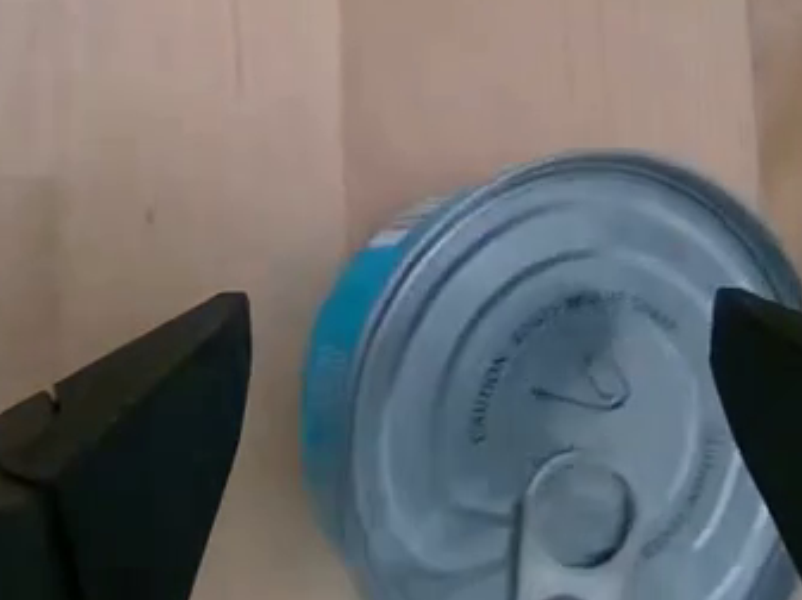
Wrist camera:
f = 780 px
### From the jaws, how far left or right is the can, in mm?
3 millimetres to the right.

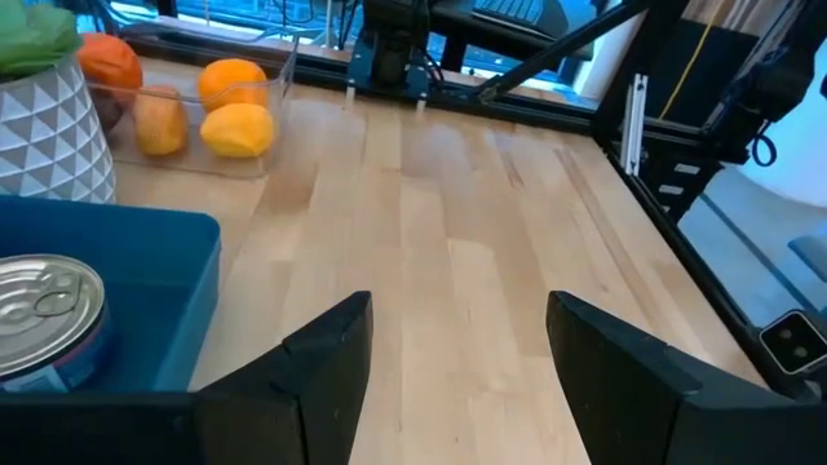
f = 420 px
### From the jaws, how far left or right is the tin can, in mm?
205 millimetres to the left.

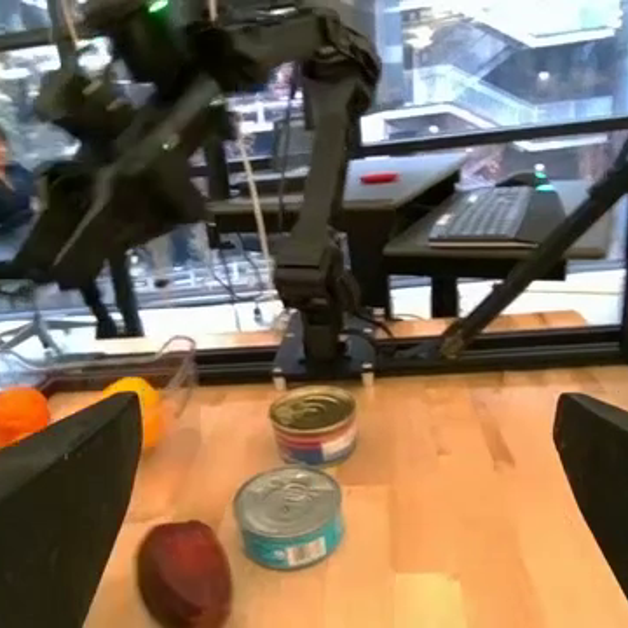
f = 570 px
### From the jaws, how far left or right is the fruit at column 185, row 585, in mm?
83 millimetres to the left.

